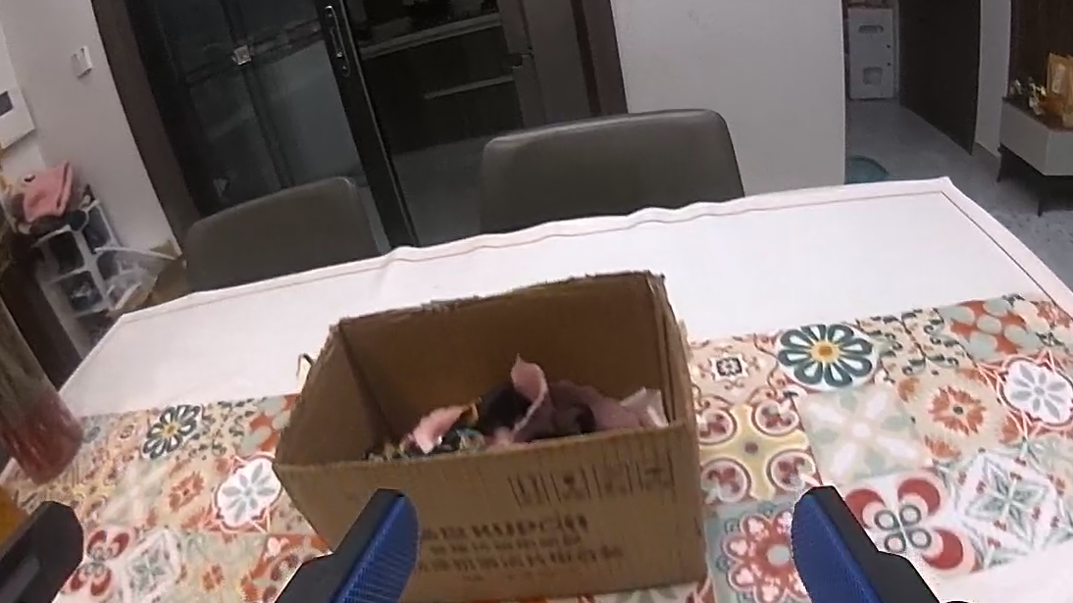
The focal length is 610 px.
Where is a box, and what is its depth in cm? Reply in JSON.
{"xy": [602, 509], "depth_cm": 31.4}
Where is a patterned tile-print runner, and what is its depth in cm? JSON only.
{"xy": [973, 434], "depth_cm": 42.2}
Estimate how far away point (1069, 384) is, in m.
0.435
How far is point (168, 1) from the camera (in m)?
1.336
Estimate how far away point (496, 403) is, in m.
0.414
